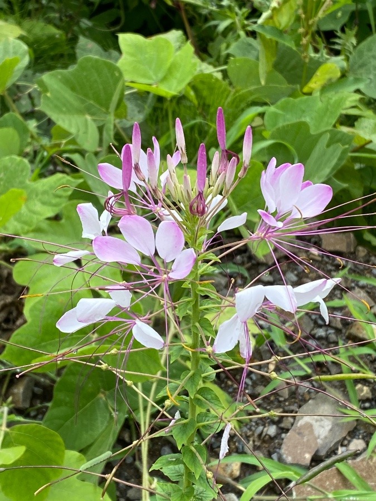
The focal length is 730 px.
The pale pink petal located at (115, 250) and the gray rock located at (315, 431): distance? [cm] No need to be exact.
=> roughly 33 centimeters
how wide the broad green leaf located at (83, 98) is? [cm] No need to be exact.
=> roughly 9 centimeters
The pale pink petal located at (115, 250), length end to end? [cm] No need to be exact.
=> roughly 3 centimeters
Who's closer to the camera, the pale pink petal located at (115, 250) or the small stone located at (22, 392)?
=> the pale pink petal
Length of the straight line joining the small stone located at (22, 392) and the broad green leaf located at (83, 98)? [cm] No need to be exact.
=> roughly 34 centimeters
